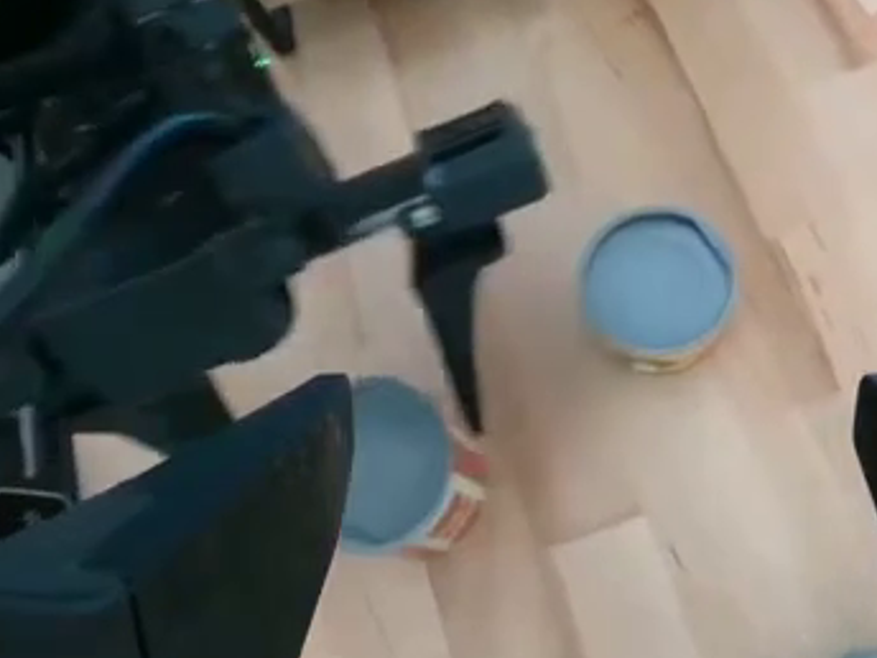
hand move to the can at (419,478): 5.4 centimetres to the left, 12.1 centimetres down and 15.7 centimetres forward
